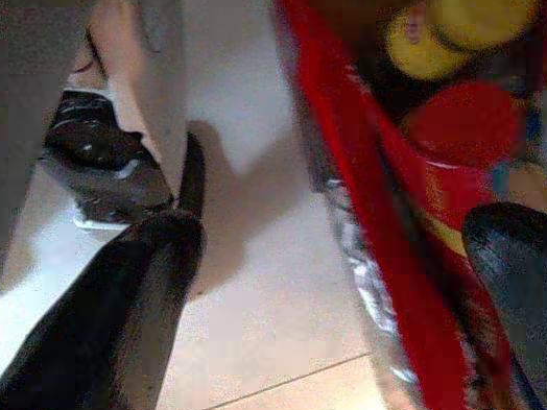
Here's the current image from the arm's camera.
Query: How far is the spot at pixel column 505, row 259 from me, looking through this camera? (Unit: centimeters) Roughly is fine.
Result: 8
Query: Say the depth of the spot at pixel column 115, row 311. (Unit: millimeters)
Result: 63
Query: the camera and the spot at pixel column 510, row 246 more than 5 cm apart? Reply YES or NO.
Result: YES
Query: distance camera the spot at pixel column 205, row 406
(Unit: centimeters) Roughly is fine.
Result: 58
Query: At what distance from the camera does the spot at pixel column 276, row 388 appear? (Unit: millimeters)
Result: 572
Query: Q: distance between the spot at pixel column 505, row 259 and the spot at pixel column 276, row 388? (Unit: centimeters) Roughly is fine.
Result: 54
